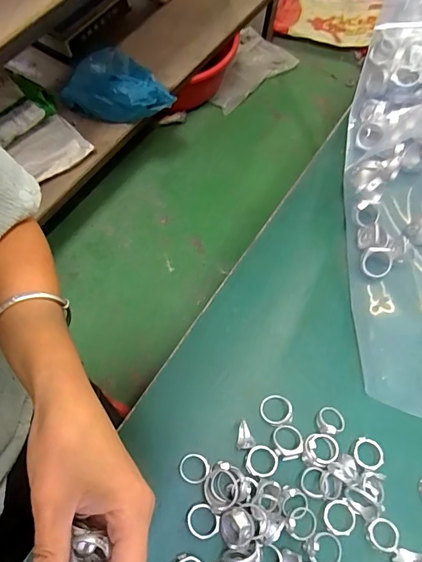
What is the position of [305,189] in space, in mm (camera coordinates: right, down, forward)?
(89, -86, 429)

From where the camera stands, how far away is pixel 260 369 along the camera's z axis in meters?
0.342

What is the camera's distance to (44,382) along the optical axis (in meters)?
0.233

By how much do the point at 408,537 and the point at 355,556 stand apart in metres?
0.041

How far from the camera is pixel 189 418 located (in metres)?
0.319

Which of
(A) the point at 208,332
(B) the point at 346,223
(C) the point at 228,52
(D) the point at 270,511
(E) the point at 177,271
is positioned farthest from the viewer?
(C) the point at 228,52

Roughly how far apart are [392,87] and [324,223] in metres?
0.167

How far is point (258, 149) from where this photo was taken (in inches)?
56.93

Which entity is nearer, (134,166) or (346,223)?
(346,223)

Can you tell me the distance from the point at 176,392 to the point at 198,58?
1.177 m

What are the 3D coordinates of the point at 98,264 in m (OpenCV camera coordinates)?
(-0.327, -0.046, 1.200)

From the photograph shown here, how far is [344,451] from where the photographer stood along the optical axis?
1.033ft

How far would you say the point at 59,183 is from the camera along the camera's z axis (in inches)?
40.87

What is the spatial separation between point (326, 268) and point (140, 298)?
829 mm

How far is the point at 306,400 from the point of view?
13.11 inches

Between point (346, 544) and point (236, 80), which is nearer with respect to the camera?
point (346, 544)

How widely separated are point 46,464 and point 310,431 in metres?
0.199

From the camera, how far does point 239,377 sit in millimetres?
338

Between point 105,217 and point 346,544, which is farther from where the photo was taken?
point 105,217

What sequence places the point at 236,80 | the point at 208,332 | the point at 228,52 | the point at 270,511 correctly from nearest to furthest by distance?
the point at 270,511 → the point at 208,332 → the point at 228,52 → the point at 236,80

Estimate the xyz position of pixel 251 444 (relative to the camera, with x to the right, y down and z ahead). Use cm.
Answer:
(2.8, 11.9, 30.4)

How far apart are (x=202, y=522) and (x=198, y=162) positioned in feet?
3.967

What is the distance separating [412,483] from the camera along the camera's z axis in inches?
12.40
